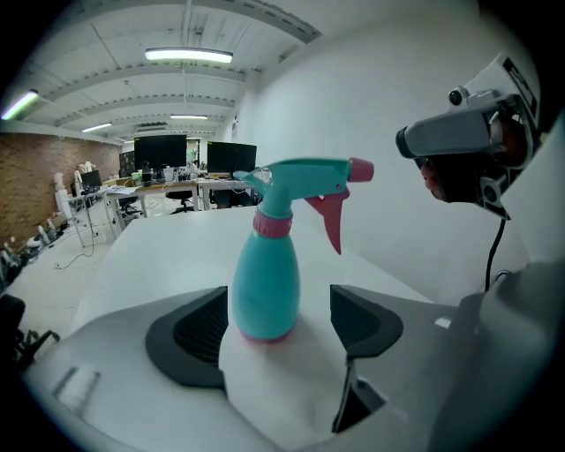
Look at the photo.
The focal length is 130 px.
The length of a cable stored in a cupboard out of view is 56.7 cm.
Out of the point at column 241, row 144 and the point at column 285, row 342, which one is the farther away?
Answer:
Looks like the point at column 241, row 144.
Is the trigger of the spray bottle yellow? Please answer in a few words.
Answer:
No, it is pink.
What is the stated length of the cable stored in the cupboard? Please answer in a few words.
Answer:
56.7 cm
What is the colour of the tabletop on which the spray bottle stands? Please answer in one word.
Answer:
White
Need to know if the point at column 175, row 145 is further from the camera than the point at column 387, row 165.
Answer:
Yes
What's the distance to the spot at column 264, row 283 from the camera position?
Answer:
Approximately 102 mm.
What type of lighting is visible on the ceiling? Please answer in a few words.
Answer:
Bright tube-style ceiling lights.
